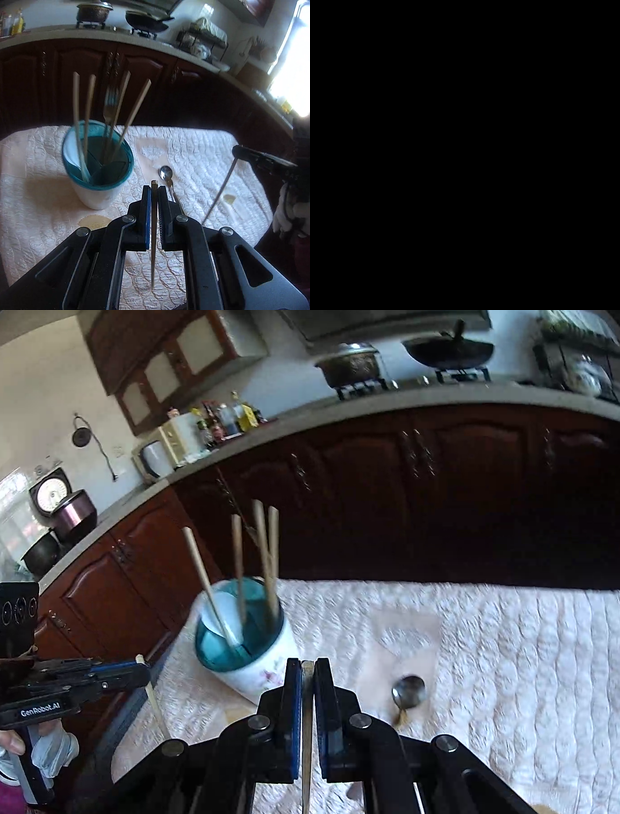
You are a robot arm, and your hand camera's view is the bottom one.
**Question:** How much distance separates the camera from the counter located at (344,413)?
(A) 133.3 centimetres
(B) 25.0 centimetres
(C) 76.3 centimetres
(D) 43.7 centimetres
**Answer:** C

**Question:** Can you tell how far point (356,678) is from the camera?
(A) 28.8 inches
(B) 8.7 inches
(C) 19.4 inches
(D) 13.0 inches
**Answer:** D

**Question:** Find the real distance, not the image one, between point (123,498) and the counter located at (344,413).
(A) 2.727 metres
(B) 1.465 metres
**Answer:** B

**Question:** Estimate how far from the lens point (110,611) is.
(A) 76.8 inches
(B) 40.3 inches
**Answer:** B

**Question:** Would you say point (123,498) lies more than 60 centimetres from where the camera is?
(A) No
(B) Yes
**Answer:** B

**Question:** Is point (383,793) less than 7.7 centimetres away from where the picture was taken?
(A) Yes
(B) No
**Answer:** A

